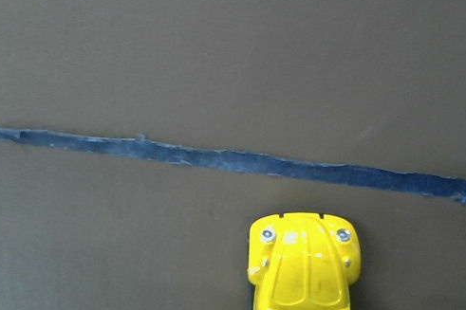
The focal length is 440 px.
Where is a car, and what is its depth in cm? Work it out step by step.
Position in the image: (304, 254)
Edges: (248, 277), (358, 277)
Apparent span = 358 - 248 = 110 px
Physical span ~ 4.6 cm
Depth = focal length * physical span / apparent span = 440 * 4.6 / 110 = 18.4 cm
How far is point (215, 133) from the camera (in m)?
0.195
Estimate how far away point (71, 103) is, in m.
0.195
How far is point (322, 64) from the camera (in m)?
0.186
